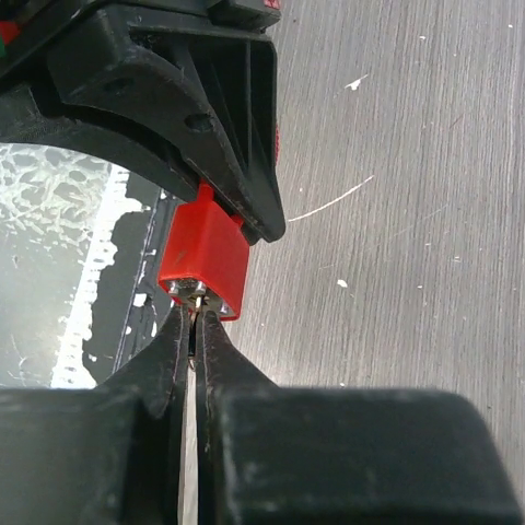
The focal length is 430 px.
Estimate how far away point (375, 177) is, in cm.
36.1
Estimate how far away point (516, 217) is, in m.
0.314
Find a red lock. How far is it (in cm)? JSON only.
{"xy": [207, 252], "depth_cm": 13.8}
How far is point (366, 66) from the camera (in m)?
0.394
